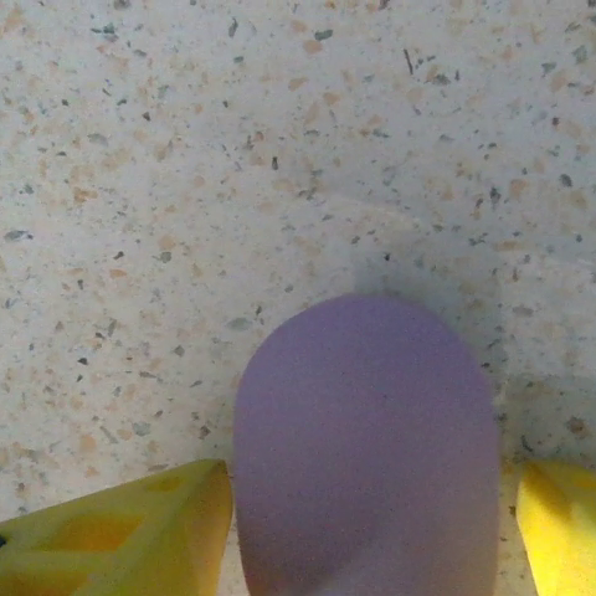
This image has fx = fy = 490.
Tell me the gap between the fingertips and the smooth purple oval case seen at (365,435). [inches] 1.0 in
